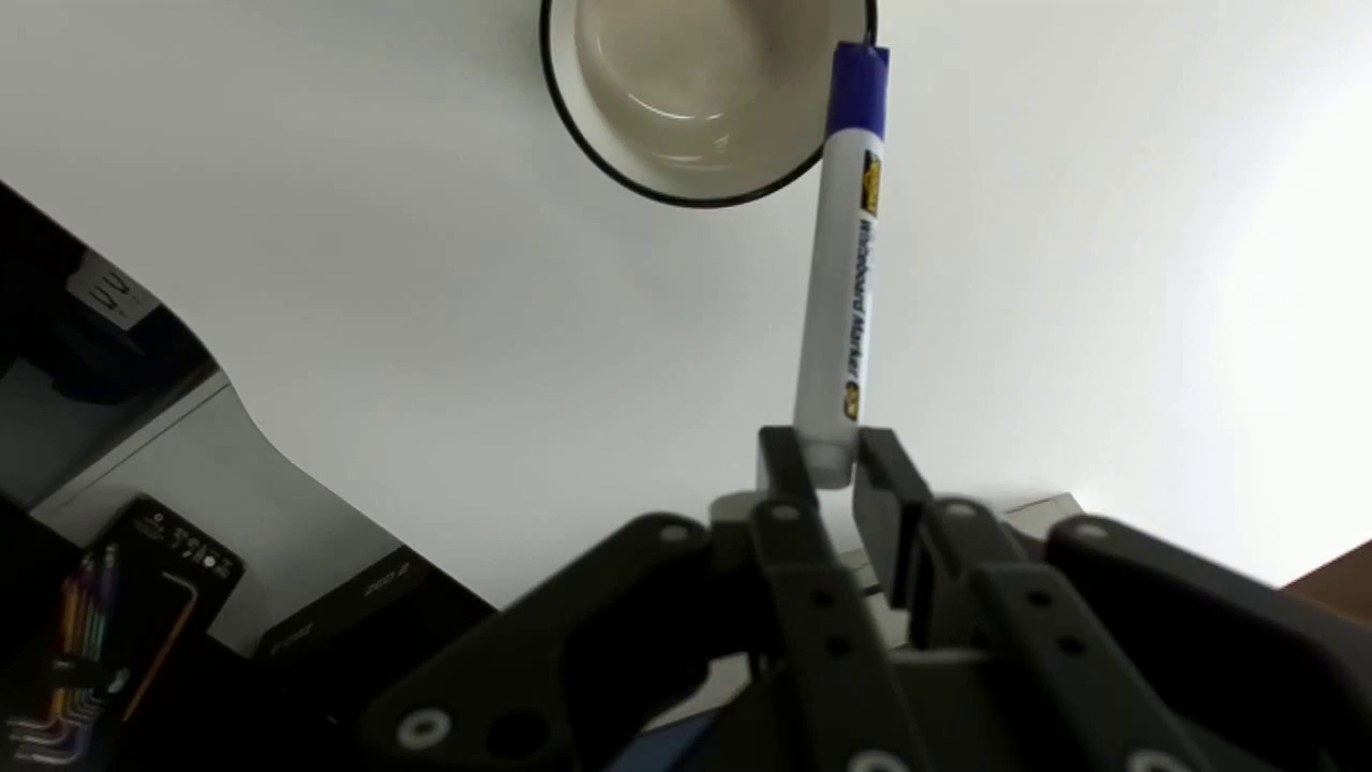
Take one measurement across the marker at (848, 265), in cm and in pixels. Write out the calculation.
Real span ≈ 1.3 cm
Endpoints: (812, 262), (870, 268)
Span in pixels = √((870 − 812)² + (268 − 262)²) = 58 px
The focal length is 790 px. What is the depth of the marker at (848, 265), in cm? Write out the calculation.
Distance = focal length × real span ÷ span in pixels = 790 × 1.3 ÷ 58 = 17.7 cm
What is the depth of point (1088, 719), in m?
0.07
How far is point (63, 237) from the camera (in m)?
0.53
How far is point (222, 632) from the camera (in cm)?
67.7
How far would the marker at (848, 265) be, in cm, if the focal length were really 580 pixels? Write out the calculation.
Distance = focal length × real span ÷ span in pixels = 580 × 1.3 ÷ 58 = 13.0 cm
